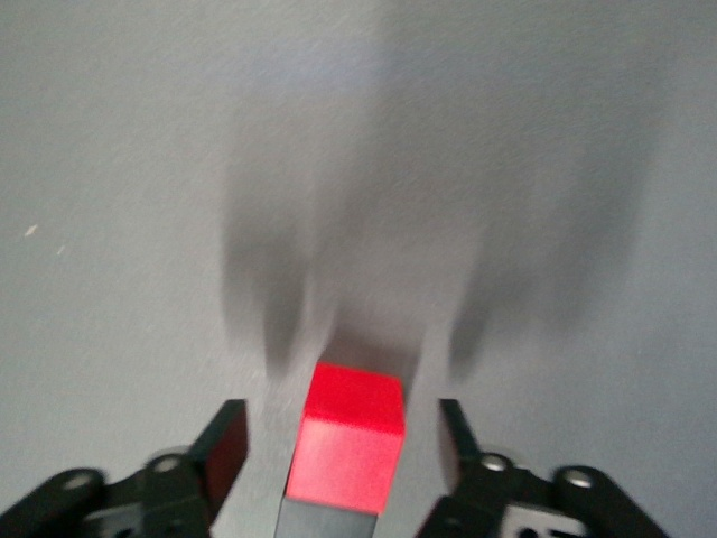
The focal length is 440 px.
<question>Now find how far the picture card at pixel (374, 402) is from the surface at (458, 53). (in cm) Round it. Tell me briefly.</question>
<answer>I can't spot any picture card.</answer>
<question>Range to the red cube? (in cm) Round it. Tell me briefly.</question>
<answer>Somewhere near 13 cm.</answer>
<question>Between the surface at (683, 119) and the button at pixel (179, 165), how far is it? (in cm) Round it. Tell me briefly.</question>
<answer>I don't see any button in this image.</answer>
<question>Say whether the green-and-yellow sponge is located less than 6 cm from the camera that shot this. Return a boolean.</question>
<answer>No green-and-yellow sponge in view, so I can't say.</answer>
